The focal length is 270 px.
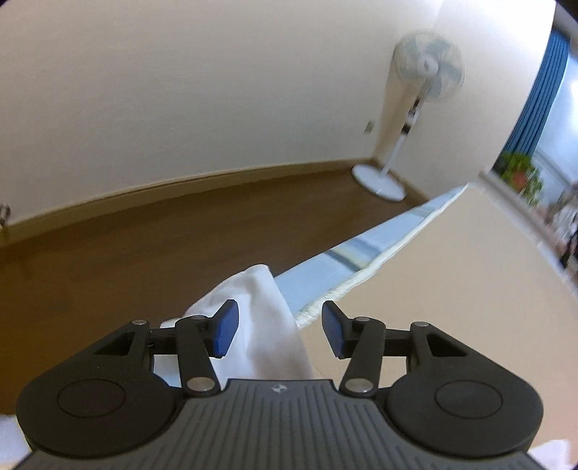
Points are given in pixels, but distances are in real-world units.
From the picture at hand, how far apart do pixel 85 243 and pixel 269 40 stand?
1.132 m

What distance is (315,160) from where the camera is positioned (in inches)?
63.04

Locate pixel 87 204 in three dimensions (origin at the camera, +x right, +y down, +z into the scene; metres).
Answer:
(-0.823, -0.162, 0.920)

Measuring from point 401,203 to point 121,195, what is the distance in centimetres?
167.5

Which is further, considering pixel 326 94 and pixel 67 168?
pixel 326 94

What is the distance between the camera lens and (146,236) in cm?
100.7

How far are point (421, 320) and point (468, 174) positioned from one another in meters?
1.789

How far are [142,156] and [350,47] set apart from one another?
1165 mm

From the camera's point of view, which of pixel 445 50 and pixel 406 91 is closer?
pixel 445 50

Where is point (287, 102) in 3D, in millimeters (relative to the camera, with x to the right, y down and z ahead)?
(28, -690, 1201)

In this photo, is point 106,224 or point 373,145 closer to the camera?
point 106,224

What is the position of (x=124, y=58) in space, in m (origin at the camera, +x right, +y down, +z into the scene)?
(-0.544, -0.638, 0.648)

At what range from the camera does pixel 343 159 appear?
5.729 ft

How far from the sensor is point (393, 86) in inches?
56.98

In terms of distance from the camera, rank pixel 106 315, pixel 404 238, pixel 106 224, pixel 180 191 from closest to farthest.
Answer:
pixel 404 238 → pixel 106 315 → pixel 106 224 → pixel 180 191

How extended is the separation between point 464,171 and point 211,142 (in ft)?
5.271

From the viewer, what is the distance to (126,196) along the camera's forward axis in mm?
1030

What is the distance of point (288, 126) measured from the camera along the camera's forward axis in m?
1.312

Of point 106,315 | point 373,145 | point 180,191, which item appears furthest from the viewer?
point 373,145

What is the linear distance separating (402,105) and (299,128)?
0.772 meters

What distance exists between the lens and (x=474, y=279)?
29.3 centimetres

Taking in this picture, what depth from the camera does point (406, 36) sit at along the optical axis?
1.083 m

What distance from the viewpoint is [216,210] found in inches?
48.62
